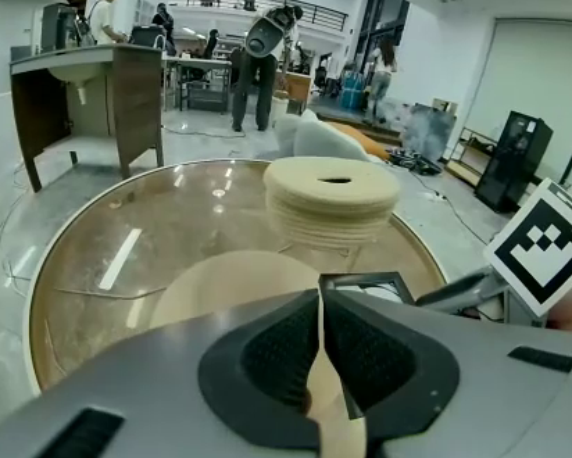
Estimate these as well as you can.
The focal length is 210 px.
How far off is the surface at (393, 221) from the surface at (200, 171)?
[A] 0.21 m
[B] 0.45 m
B

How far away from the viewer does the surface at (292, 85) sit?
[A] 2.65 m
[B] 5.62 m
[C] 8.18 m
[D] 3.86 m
A

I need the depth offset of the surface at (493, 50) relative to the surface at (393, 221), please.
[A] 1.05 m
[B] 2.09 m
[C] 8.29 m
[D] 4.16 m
A

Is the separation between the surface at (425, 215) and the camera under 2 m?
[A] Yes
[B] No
A

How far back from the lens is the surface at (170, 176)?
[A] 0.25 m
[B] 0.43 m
B

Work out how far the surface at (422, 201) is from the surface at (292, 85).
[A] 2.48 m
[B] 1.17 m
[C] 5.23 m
A

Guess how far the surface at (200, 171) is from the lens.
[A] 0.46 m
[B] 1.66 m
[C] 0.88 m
A

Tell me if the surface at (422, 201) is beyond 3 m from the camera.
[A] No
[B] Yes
A

